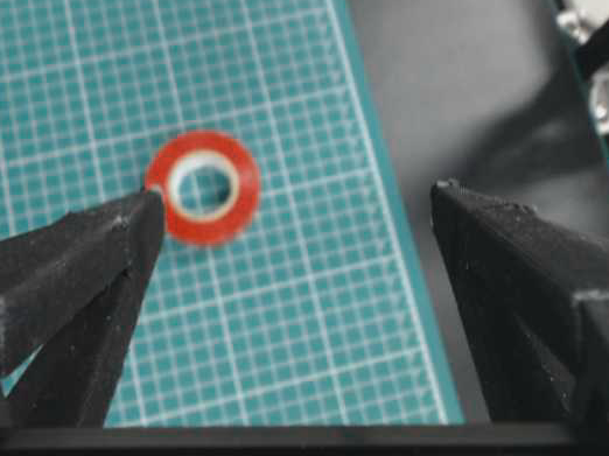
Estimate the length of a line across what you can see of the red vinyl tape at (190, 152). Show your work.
True size ≈ 6.4 cm
Opposite edges: (181, 136), (231, 237)
Size in pixels = √((231 - 181)² + (237 - 136)²) = 113 px
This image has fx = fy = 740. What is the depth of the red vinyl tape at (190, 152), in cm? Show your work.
Distance from the camera = focal length × true size / size in pixels = 740 × 6.4 / 113 = 41.9 cm
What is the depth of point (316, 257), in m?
0.410
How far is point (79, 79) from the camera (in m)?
0.429
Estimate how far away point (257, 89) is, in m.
0.433
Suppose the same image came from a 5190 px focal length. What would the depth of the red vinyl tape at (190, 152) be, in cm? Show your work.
Distance from the camera = focal length × true size / size in pixels = 5190 × 6.4 / 113 = 293.9 cm
